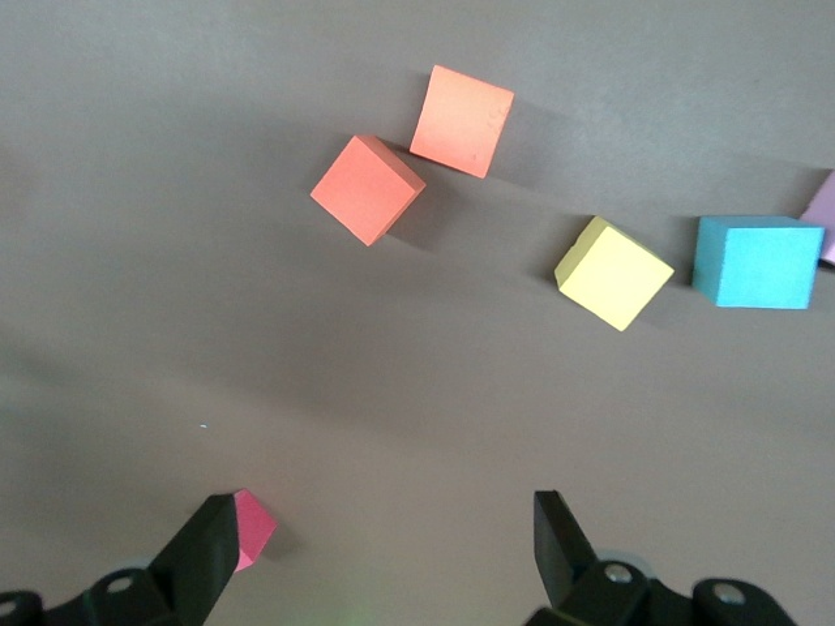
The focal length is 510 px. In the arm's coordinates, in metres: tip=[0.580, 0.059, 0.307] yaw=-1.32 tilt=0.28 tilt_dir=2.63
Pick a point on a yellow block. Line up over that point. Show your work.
Yellow block: pixel (609, 274)
Going straight down, the gripper lands at: (471, 274)
Offset right in the picture ≈ 0.109 m
Offset up in the picture ≈ 0.017 m
Picture right, in the arm's axes = (cos(yaw), sin(yaw)) = (cos(-1.32), sin(-1.32)) = (0.248, -0.969)
Picture up, in the arm's axes = (-sin(yaw), cos(yaw)) = (0.969, 0.248)
Move = offset right × picture right + offset up × picture up = 0.109 × (0.248, -0.969) + 0.017 × (0.969, 0.248) = (0.044, -0.101) m
New position = tip + move = (0.580, 0.059) + (0.044, -0.101) = (0.624, -0.042) m
Length of the move = √(0.044² + (-0.101)²) = 0.110 m
Already lined up (within 0.02 m)? 0.110 ≥ 0.02, so no
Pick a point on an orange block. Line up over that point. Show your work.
Orange block: pixel (369, 185)
Going straight down, the gripper lands at: (471, 274)
Offset right in the picture ≈ -0.074 m
Offset up in the picture ≈ 0.081 m
Picture right, in the arm's axes = (cos(yaw), sin(yaw)) = (cos(-1.32), sin(-1.32)) = (0.248, -0.969)
Picture up, in the arm's axes = (-sin(yaw), cos(yaw)) = (0.969, 0.248)
Move = offset right × picture right + offset up × picture up = -0.074 × (0.248, -0.969) + 0.081 × (0.969, 0.248) = (0.060, 0.092) m
New position = tip + move = (0.580, 0.059) + (0.060, 0.092) = (0.640, 0.151) m
Length of the move = √(0.060² + 0.092²) = 0.110 m
Already lined up (within 0.02 m)? 0.110 ≥ 0.02, so no
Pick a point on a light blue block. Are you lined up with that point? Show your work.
Light blue block: pixel (754, 261)
Going straight down, the gripper lands at: (471, 274)
Offset right in the picture ≈ 0.208 m
Offset up in the picture ≈ 0.029 m
Picture right, in the arm's axes = (cos(yaw), sin(yaw)) = (cos(-1.32), sin(-1.32)) = (0.248, -0.969)
Picture up, in the arm's axes = (-sin(yaw), cos(yaw)) = (0.969, 0.248)
Move = offset right × picture right + offset up × picture up = 0.208 × (0.248, -0.969) + 0.029 × (0.969, 0.248) = (0.080, -0.194) m
New position = tip + move = (0.580, 0.059) + (0.080, -0.194) = (0.660, -0.135) m
Length of the move = √(0.080² + (-0.194)²) = 0.210 m
Lined up (within 0.02 m)? 0.210 ≥ 0.02, so no
